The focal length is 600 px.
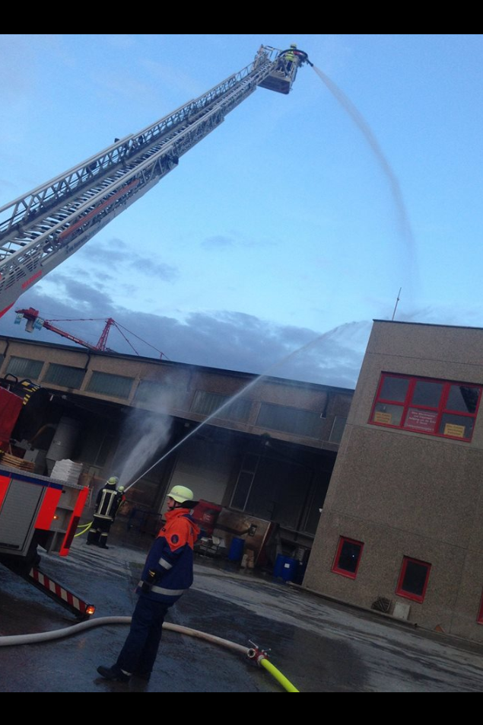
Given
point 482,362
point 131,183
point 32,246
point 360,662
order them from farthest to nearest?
1. point 482,362
2. point 131,183
3. point 32,246
4. point 360,662

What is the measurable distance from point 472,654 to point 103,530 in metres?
8.48

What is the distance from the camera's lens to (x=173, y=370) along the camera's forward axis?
28138mm

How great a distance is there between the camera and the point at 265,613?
426 inches

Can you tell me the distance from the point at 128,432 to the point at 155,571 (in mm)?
23807

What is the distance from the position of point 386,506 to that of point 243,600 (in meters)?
6.43

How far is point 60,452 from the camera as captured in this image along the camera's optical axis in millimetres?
28598

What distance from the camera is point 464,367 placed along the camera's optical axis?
1674cm

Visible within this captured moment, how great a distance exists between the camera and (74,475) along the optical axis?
38.1ft

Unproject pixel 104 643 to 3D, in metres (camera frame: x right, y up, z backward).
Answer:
(-1.43, -2.92, -6.22)

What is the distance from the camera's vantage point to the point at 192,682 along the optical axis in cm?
567

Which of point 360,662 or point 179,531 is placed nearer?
point 179,531

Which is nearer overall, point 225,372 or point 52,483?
point 52,483

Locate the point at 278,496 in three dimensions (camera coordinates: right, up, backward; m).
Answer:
(1.51, -5.41, -24.18)

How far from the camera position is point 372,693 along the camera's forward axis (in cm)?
671

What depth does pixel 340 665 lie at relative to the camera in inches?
310

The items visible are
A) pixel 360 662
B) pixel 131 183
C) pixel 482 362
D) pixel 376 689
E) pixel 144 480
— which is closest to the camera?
pixel 376 689

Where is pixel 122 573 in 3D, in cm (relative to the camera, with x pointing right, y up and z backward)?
(-218, -386, -1095)

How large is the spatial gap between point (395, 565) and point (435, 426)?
13.0 feet

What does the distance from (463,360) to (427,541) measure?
5074 mm

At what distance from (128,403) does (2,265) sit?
18829mm

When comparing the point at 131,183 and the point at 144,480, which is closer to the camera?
the point at 131,183

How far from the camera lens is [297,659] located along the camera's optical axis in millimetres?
7640
